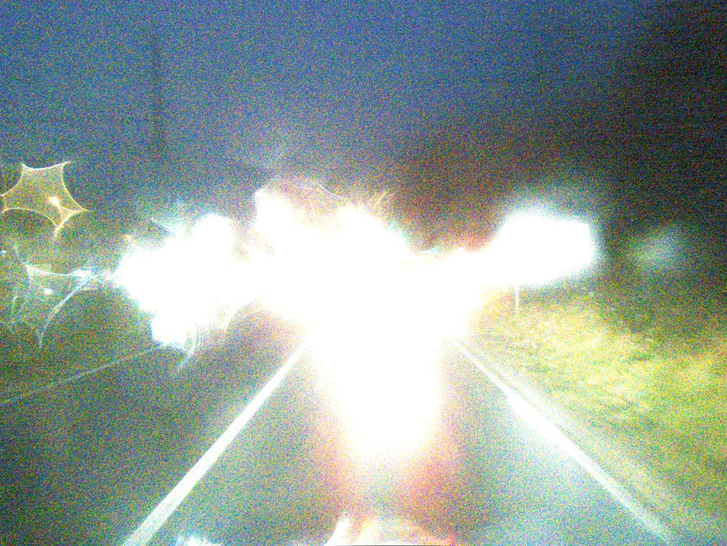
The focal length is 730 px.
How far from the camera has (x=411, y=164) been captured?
45.3 feet

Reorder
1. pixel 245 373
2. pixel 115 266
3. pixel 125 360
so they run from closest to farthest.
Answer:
pixel 245 373, pixel 125 360, pixel 115 266

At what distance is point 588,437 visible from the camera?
670 centimetres

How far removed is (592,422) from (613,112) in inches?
447

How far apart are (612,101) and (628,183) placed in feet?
6.03

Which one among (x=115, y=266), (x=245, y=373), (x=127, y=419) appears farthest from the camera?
(x=115, y=266)

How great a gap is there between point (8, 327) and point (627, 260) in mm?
14240

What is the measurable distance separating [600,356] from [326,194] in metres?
5.92

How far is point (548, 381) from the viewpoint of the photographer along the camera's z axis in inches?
361

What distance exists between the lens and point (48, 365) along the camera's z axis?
11413 mm

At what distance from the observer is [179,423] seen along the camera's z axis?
7428 millimetres

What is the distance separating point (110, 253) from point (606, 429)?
6041 cm

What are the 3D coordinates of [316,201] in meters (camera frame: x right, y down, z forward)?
(-0.89, -1.28, 13.76)

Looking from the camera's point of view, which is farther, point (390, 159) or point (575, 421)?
point (390, 159)

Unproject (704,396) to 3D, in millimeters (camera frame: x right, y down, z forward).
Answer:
(3461, 1194, 7322)

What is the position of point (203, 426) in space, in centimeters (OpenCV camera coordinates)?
(-160, 146, 740)

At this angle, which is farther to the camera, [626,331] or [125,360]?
[125,360]

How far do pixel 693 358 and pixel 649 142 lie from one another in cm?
1150

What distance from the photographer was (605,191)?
56.1 feet

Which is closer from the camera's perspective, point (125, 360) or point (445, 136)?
point (125, 360)

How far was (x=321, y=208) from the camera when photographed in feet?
45.4

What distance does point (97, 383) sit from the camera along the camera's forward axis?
10.6m

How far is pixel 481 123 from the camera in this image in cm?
1714
